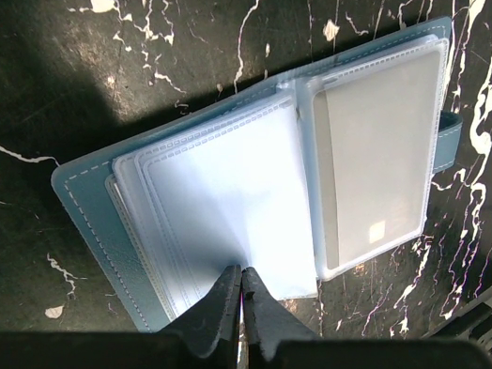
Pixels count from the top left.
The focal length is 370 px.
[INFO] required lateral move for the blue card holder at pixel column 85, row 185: left
